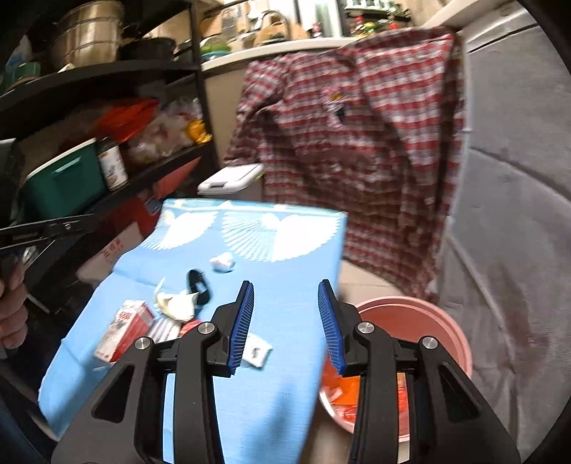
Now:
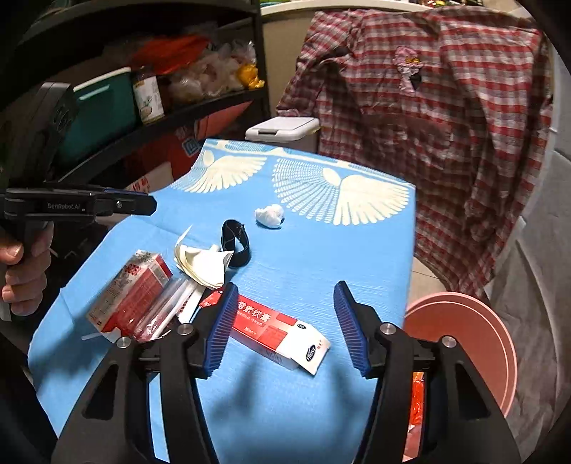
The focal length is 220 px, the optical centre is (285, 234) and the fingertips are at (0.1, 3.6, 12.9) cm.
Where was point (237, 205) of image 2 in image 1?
[195, 257]
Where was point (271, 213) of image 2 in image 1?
[222, 260]
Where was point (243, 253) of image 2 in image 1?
[205, 293]
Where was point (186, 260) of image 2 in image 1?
[164, 304]
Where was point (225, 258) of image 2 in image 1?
[193, 299]
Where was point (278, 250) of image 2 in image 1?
[231, 288]
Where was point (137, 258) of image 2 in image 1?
[127, 306]
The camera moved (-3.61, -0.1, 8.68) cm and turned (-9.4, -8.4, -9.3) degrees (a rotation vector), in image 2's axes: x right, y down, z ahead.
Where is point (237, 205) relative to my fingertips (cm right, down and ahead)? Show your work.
In image 1: (195, 257)
Lens distortion: small
Without the rotation = (195, 257) rotated by (9.4, 8.4, 9.3) degrees = (231, 209)
Disparity in x = 231 - 237 = -6 px, too small to triangulate
Estimated depth ≈ 36.3 cm
Right of the camera ≈ -8.2 cm
Down from the camera ≈ -4.8 cm
Offset = (right, down, depth) - fingertips = (-8.2, -4.8, 36.3) - (0.1, 3.6, 12.9) = (-8.3, -8.4, 23.4) cm
Would the fingertips close on that exact spot? no
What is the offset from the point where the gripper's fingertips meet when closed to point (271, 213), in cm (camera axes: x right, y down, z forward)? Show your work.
In image 1: (222, 260)
Lens distortion: too large to triangulate
Estimated depth ≈ 30.6 cm
Right of the camera = (x - centre x) * depth / focal length = (271 - 285) * 30.6 / 220 = -1.9 cm
Down from the camera = (y - centre y) * depth / focal length = (213 - 234) * 30.6 / 220 = -2.9 cm
Offset = (right, down, depth) - fingertips = (-1.9, -2.9, 30.6) - (0.1, 3.6, 12.9) = (-2.0, -6.5, 17.7) cm
Would the fingertips close on that exact spot? no
